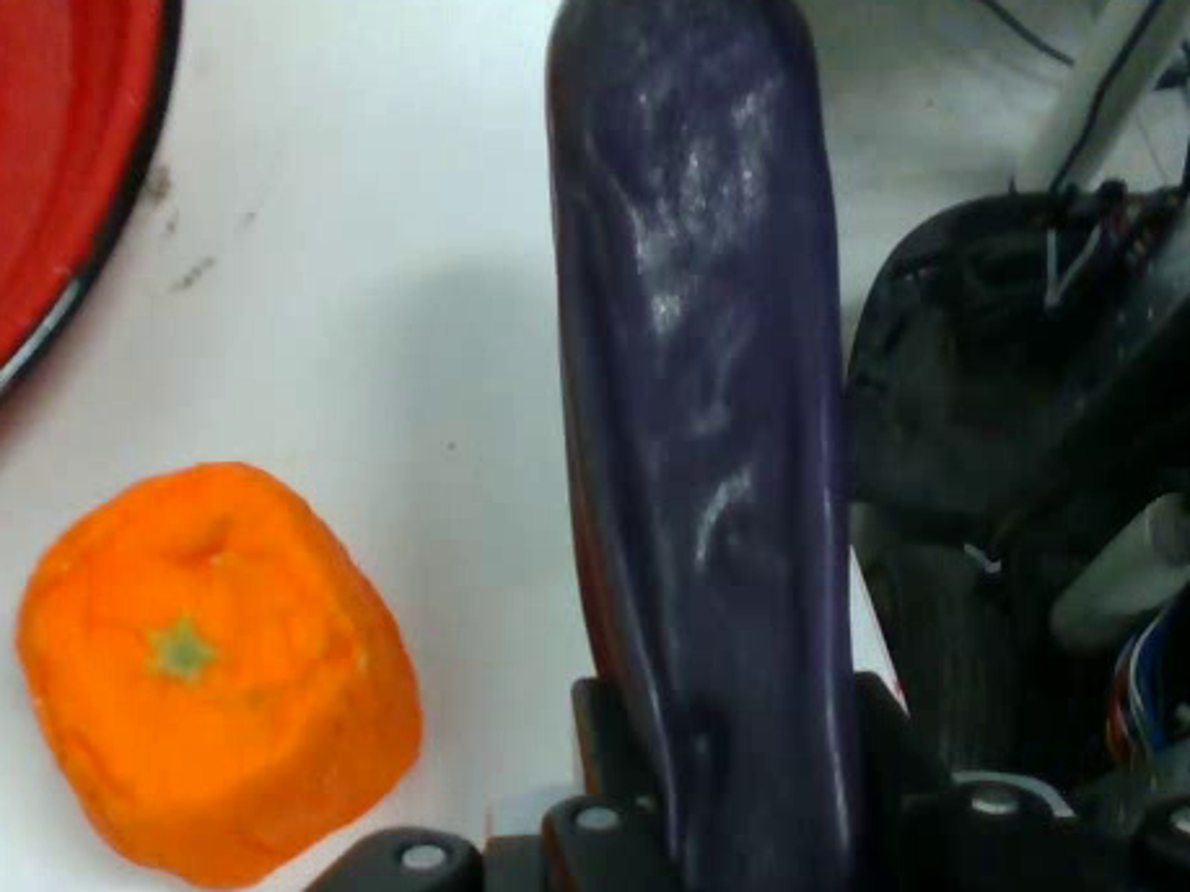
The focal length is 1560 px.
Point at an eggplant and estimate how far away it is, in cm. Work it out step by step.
Location: (706, 455)
Endpoints: (571, 487), (840, 471)
Size in pixels = sqrt((840 - 571)^2 + (487 - 471)^2) = 269 px
Physical size ≈ 3.0 cm
Depth = focal length * physical size / size in pixels = 1560 * 3.0 / 269 = 17.4 cm
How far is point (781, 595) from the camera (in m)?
0.170
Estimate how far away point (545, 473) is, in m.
0.288
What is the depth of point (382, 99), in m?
0.310
